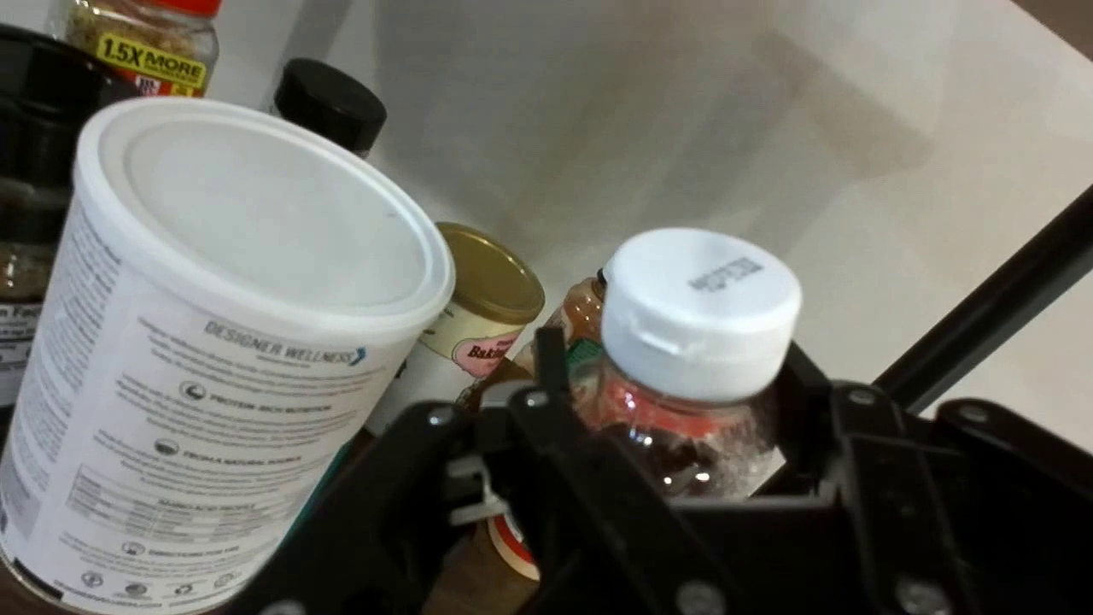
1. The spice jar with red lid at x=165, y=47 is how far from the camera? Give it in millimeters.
approximately 281 millimetres
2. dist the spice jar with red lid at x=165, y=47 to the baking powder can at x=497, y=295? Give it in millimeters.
approximately 186 millimetres
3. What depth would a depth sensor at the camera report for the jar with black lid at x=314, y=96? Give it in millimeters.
approximately 315 millimetres
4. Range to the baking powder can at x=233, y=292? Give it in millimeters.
approximately 150 millimetres
